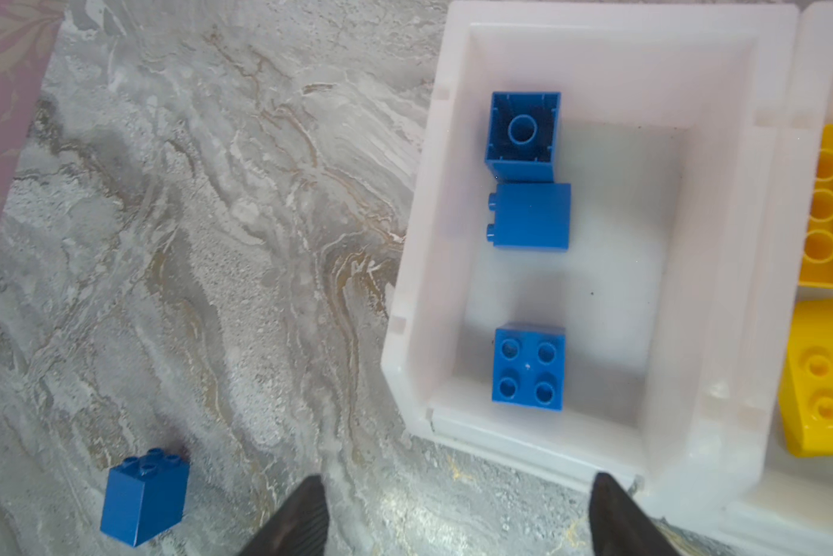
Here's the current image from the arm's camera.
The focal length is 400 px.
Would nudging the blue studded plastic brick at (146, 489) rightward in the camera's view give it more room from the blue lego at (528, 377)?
no

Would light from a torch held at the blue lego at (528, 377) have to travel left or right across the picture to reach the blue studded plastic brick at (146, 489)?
left

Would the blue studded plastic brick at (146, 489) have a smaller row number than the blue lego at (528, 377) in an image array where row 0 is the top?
no

